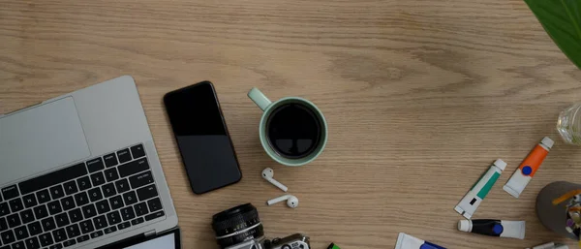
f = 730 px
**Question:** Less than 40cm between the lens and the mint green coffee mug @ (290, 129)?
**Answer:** No.

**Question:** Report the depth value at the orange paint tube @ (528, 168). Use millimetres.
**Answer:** Approx. 988mm.

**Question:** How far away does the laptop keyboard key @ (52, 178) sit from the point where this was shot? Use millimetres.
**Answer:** Approx. 970mm.

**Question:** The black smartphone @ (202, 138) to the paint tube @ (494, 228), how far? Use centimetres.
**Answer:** Approx. 41cm.

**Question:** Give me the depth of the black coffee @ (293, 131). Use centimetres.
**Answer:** Approx. 96cm.

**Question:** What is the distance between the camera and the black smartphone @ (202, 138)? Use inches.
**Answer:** Approx. 39in.

